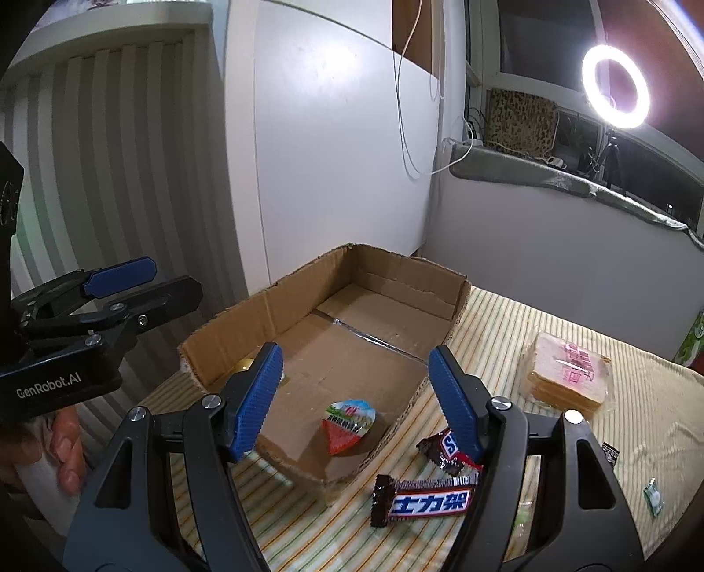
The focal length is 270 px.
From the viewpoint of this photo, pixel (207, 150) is 22.8 cm away.
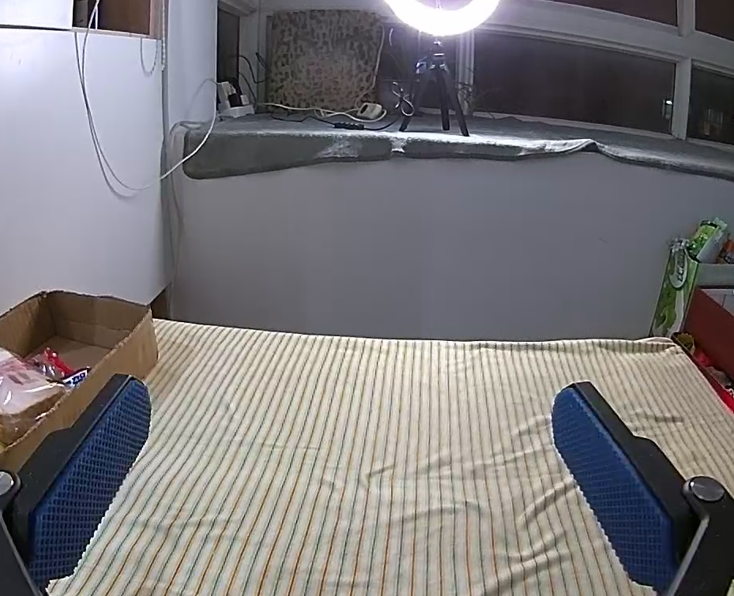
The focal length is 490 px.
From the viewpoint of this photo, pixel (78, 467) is 7.4 cm away.
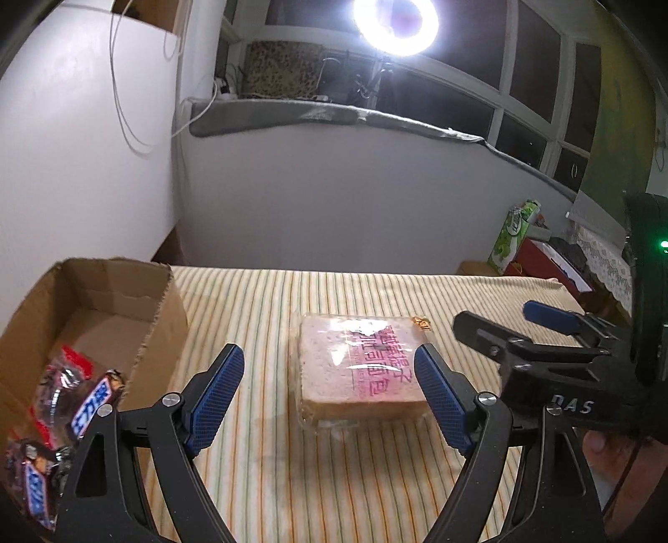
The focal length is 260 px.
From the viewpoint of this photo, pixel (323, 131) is 54.8 cm away.
